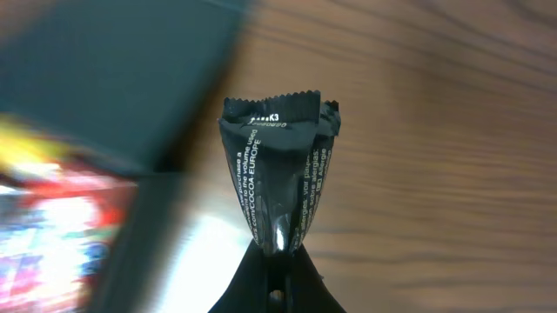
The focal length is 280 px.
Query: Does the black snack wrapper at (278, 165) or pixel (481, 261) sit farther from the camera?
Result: pixel (481, 261)
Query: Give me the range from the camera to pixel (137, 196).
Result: approximately 0.217 m
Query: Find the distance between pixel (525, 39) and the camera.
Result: approximately 0.232 m
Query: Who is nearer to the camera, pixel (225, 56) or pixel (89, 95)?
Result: pixel (89, 95)
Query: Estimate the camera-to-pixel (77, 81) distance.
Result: approximately 0.240 m
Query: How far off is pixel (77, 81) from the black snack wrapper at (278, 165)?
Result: approximately 0.244 m
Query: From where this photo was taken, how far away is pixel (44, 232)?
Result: approximately 0.208 m
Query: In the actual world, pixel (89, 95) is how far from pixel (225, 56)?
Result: approximately 0.125 m
